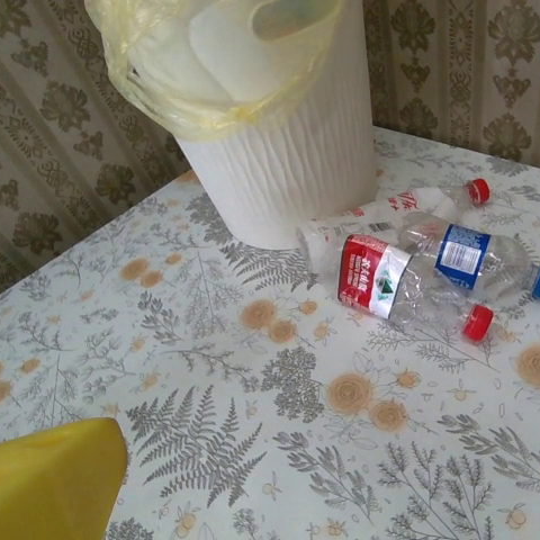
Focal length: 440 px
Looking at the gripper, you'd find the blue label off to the right in this shot.
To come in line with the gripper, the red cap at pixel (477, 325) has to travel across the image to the left.
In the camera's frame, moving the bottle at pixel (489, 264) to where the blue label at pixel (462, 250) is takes 1 inch left, 1 inch up and 0 inches forward.
